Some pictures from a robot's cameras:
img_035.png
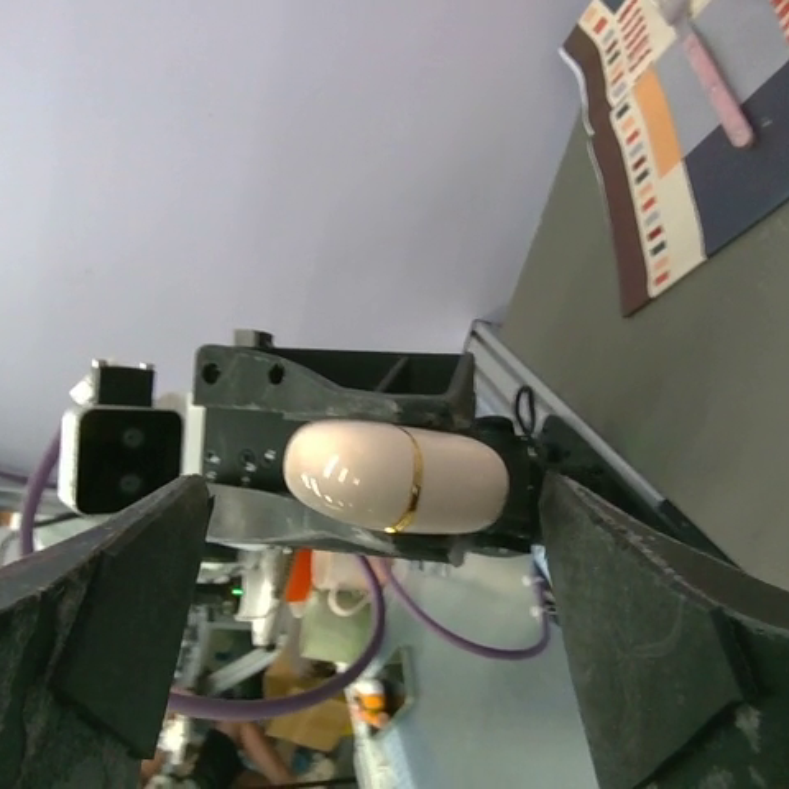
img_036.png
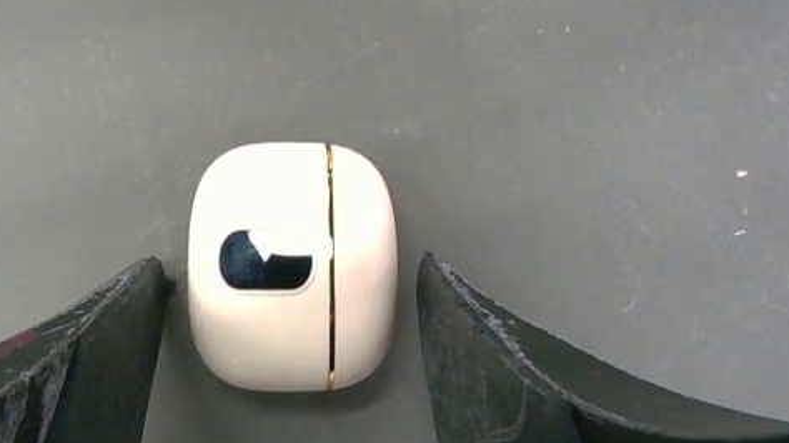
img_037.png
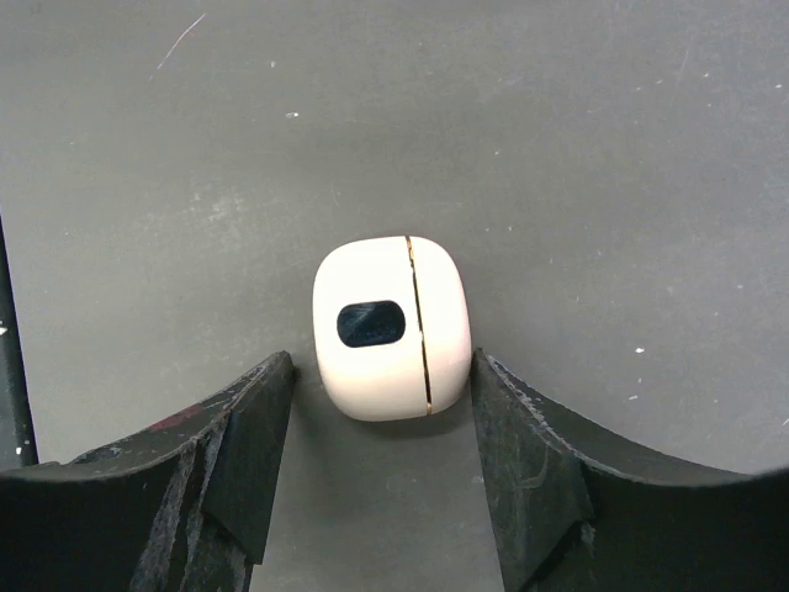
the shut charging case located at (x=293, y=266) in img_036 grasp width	4.3 centimeters
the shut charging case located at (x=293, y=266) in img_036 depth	13.1 centimeters
